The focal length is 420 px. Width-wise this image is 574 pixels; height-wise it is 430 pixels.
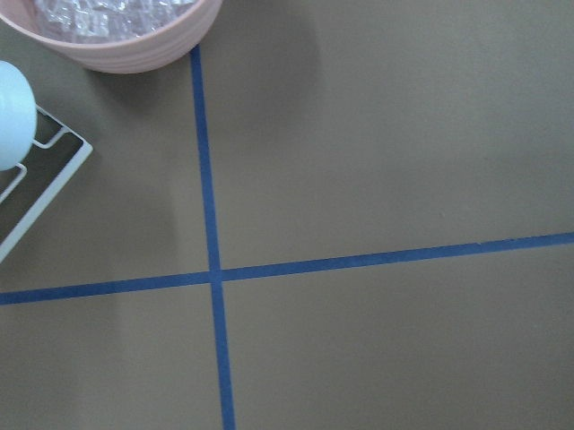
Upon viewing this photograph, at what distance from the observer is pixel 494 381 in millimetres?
350

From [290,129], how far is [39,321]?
10.88 inches

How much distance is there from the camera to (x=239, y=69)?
1.317 ft

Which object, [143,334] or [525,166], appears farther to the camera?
[525,166]

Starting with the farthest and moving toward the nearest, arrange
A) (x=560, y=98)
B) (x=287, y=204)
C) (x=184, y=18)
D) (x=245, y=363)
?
(x=560, y=98) > (x=287, y=204) > (x=245, y=363) > (x=184, y=18)

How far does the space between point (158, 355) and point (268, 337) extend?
0.094m

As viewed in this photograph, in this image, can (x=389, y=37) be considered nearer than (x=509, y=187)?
No

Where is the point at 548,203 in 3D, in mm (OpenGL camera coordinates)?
(238, 12, -379)

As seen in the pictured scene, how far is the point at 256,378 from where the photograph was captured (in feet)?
1.142

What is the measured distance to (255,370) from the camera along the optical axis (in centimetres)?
34.9

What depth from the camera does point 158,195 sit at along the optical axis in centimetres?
37.8

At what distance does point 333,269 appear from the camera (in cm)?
36.5

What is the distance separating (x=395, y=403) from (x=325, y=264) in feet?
0.419

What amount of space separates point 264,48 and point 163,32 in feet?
0.465

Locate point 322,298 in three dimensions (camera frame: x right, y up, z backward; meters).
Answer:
(0.030, -0.071, -0.362)

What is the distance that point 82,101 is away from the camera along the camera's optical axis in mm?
391

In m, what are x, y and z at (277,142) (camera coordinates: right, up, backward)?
(-0.009, 0.069, -0.388)

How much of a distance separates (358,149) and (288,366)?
20.4 cm

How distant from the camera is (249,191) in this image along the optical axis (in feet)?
1.239

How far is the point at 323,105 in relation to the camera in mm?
396

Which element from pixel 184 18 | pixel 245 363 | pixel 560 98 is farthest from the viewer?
pixel 560 98

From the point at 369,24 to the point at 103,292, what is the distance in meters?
0.355

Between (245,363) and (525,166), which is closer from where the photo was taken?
(245,363)
